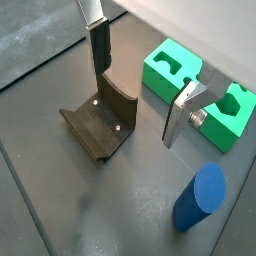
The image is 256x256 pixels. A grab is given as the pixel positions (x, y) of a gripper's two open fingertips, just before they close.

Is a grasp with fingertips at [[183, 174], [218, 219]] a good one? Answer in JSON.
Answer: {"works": true}

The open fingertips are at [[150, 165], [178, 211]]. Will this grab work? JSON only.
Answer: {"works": false, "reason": "finger_hits_object"}

